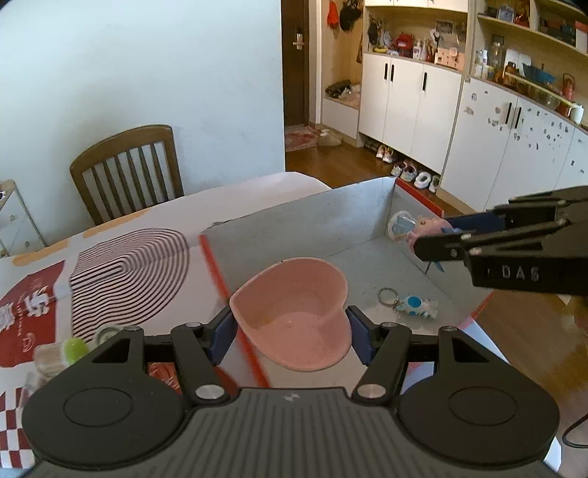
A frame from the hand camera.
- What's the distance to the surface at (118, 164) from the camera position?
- It's 93.3 cm away.
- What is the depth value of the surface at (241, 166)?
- It's roughly 126.8 cm from the lens.
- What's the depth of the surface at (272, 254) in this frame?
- Close to 34.7 cm.
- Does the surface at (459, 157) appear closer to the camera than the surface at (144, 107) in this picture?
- no
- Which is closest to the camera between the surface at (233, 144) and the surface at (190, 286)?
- That would be the surface at (190, 286).
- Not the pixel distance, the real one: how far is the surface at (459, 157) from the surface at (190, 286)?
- About 190.8 cm apart.
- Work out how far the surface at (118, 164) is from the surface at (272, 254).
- 96.4 cm
